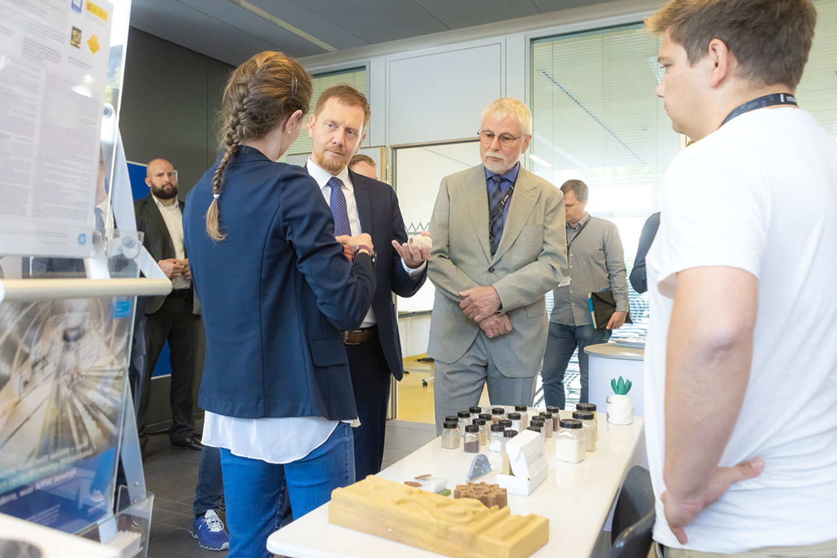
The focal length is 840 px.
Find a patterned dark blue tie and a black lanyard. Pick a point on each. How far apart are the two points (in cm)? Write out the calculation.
Patterned dark blue tie: at (494, 211), depth ≈ 268.2 cm
Black lanyard: at (762, 104), depth ≈ 136.9 cm
Gap in the image plane ≈ 32.4 cm
Depth gap = 268.2 − 136.9 = 131.3 cm
Straight-line distance = √(gap in the image plane² + depth gap²) = √(32.4² + 131.3²) = 135.2 cm
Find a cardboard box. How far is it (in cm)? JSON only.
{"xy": [525, 464], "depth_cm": 166.8}
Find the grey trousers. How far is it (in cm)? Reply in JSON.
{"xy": [473, 381], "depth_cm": 262.2}
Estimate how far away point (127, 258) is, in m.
1.508
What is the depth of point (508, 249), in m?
2.639
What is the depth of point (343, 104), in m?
2.344
